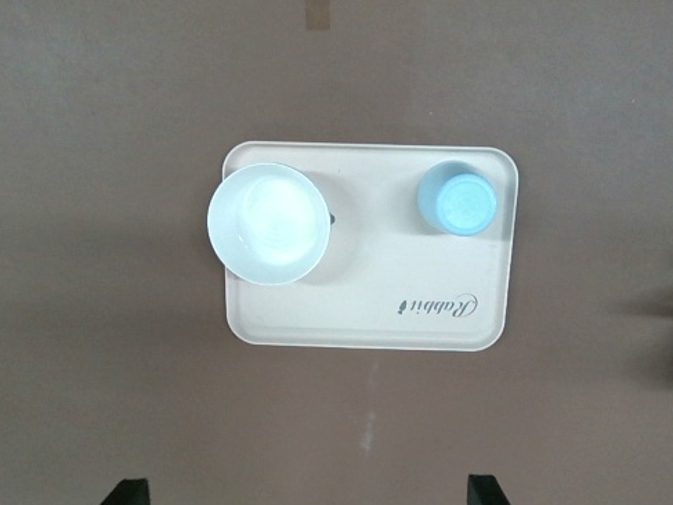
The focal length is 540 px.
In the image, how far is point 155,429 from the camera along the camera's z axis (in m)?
0.631

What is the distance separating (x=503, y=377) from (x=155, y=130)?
18.33 inches

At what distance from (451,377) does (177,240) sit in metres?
0.342

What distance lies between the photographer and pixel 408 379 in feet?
1.987

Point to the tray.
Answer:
[369, 278]

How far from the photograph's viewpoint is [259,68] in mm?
552

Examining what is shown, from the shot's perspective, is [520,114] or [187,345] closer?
[520,114]

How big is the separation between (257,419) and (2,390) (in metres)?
0.307

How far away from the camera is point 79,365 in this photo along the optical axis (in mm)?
620

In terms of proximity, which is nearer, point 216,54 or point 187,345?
point 216,54

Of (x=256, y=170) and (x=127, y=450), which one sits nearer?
(x=256, y=170)

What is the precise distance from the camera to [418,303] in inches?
23.13

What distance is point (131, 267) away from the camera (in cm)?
59.5

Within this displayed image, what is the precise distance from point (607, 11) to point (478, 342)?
35.6 centimetres

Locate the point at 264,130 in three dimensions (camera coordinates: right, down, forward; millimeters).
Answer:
(-74, -125, 563)

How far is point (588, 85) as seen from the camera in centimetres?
54.0

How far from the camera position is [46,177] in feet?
1.907

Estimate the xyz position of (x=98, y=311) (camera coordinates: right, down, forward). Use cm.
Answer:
(-26.9, 6.8, 60.7)
